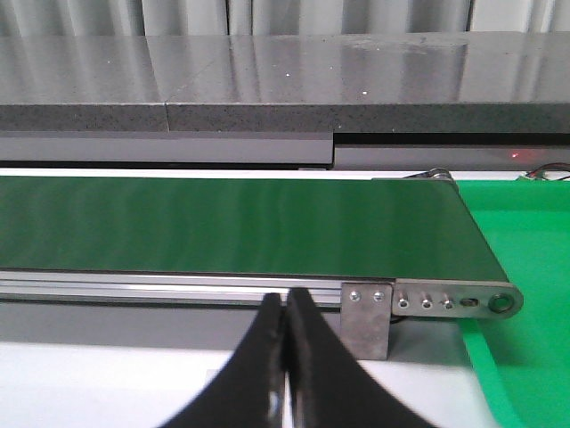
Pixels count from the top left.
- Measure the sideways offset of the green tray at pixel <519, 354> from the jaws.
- 0.164 m to the right
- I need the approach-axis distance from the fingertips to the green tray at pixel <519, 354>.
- 0.151 m
